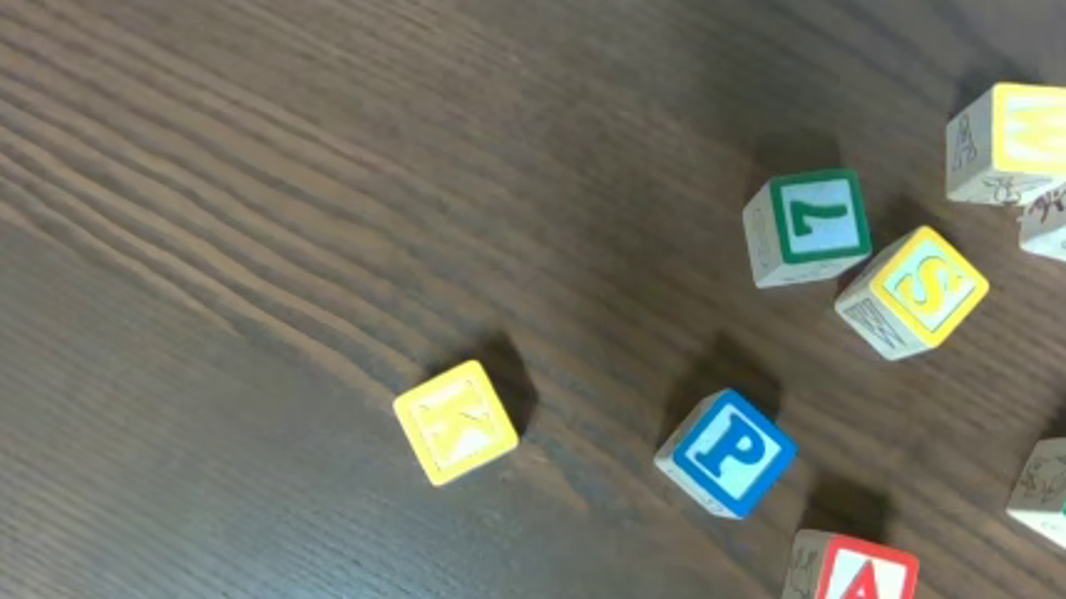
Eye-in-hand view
Suppose a robot labels objects in order along a horizontal pass, and the blue-lettered cube located at 729,453 gets an earlier label than the yellow cube located at 453,416. Did it start at the right or left? Answer in JSON.
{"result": "right"}

A tight bounding box around the yellow cube located at 453,416 must grow to also include the blue-lettered cube located at 729,453. Which side edge has to be pushed outward, the left or right one? Answer in JSON.
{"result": "right"}

